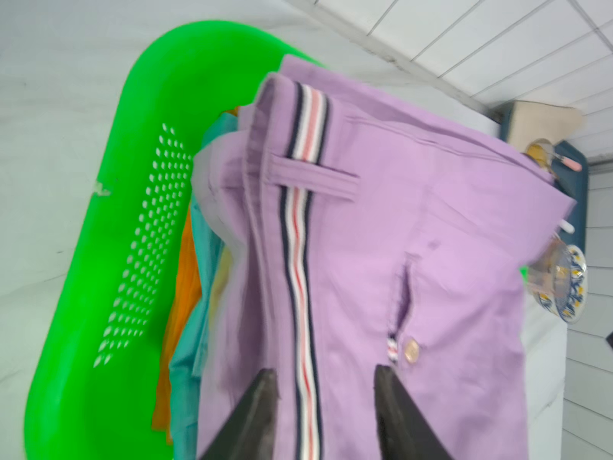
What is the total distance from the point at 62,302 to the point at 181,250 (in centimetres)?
8.4

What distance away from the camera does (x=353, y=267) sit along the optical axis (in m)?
0.152

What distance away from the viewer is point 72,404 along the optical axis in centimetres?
12.3

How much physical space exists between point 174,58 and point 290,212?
10.5 cm

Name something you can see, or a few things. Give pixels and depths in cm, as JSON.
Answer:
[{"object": "lilac pants", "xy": [396, 239], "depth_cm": 16.2}]

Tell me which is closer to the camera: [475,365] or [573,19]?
[475,365]

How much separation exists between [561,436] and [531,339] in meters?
0.254

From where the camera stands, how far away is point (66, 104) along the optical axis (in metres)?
0.191

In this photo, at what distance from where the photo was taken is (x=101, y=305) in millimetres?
133

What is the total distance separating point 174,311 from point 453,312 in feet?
0.718

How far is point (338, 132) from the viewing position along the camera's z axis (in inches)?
4.97

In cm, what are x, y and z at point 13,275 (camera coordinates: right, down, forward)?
(-20.1, 2.9, 17.8)

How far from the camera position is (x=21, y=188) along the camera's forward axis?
18.0cm

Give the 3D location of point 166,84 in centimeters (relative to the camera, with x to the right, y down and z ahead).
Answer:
(-7.7, -7.4, 14.1)

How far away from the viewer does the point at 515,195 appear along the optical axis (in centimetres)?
20.3

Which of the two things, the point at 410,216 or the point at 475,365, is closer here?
the point at 410,216

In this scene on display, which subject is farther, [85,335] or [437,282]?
[437,282]

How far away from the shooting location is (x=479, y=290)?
0.217 metres
